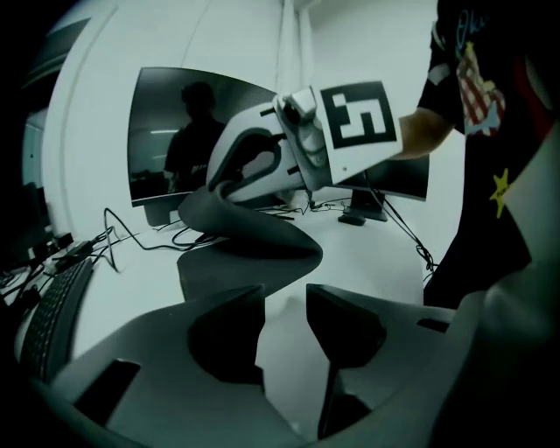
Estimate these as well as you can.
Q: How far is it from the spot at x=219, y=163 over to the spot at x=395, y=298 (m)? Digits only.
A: 0.295
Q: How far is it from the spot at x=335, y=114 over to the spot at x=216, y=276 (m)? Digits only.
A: 0.249
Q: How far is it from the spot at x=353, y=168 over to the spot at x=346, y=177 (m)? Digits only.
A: 0.009
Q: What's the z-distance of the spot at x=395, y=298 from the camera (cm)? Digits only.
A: 14.6
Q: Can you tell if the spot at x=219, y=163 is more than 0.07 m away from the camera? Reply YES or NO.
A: YES
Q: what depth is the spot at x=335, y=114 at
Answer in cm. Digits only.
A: 8.0
